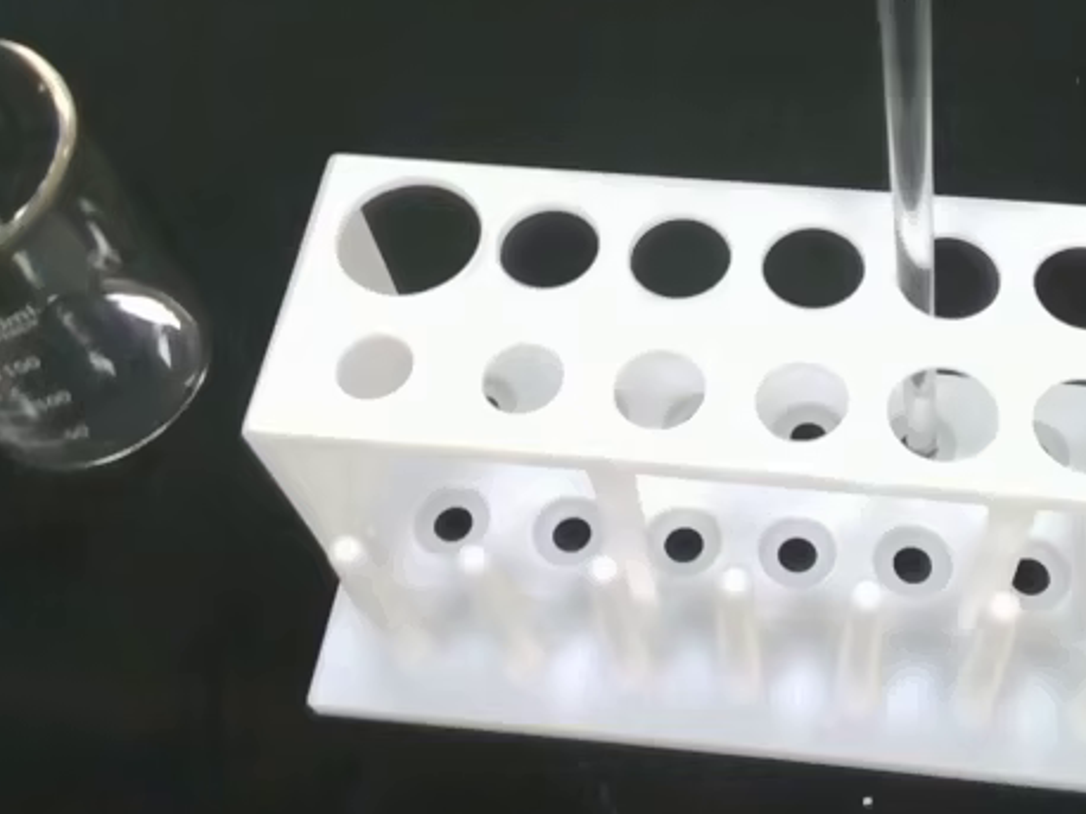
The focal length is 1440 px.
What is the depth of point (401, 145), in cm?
43.5
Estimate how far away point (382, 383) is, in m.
0.304
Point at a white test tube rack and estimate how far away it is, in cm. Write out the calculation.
Location: (617, 511)
Edges: (809, 761), (848, 193)
Apparent size = √((848 - 809)² + (761 - 193)²) = 569 px
True size ≈ 13.1 cm
Distance from the camera = focal length × true size / apparent size = 1440 × 13.1 / 569 = 33.2 cm
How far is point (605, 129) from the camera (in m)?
0.437
